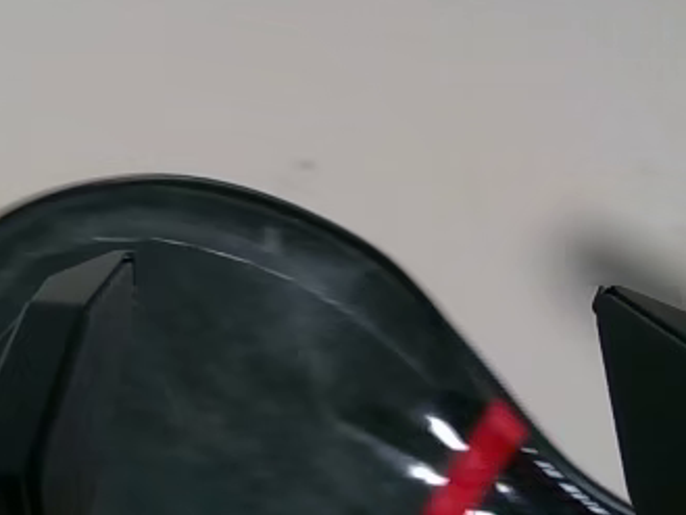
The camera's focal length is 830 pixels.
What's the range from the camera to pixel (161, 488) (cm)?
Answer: Maybe 23.8 centimeters.
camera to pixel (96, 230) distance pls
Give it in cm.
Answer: Maybe 27.4 centimeters.
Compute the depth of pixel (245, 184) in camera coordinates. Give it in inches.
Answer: About 12.0 inches.
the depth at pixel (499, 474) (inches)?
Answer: 10.7 inches from the camera.
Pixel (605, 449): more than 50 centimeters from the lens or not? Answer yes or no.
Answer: No.
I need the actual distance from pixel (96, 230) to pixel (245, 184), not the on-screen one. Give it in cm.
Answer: Close to 5.9 centimeters.
